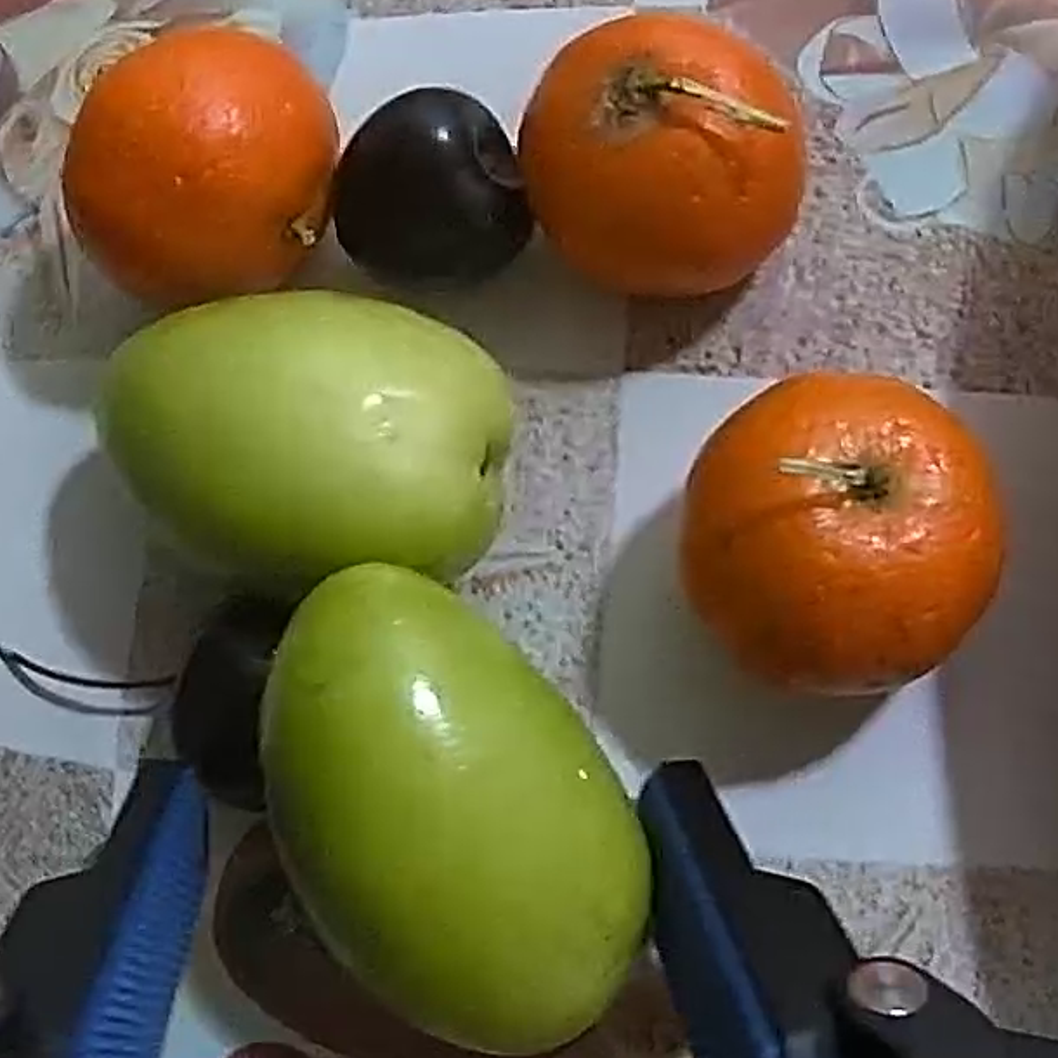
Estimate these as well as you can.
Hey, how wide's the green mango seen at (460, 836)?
35 mm

